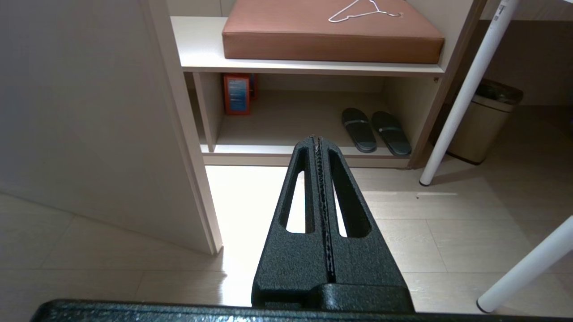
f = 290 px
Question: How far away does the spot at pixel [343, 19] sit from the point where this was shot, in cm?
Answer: I'd say 93.5cm.

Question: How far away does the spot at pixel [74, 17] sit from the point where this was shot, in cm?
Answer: I'd say 44.9cm.

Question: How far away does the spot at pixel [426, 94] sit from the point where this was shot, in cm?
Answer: I'd say 98.7cm.

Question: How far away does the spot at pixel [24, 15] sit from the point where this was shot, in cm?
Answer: I'd say 47.6cm.

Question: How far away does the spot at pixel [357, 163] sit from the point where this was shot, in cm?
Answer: I'd say 115.0cm.

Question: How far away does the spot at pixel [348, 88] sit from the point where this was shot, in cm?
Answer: I'd say 142.2cm.

